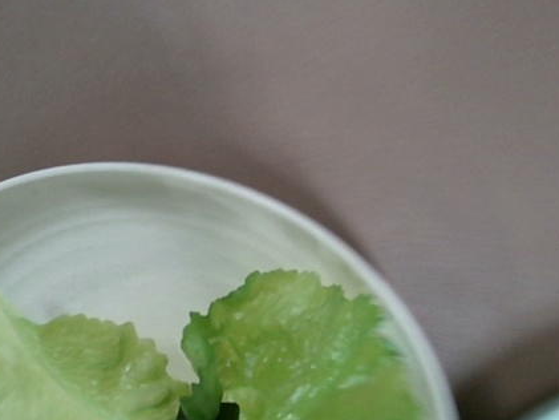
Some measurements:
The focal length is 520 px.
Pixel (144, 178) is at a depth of 15.7cm.
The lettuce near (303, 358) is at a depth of 17.8cm.
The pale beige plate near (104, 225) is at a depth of 17.8cm.
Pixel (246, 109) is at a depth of 18.1cm.
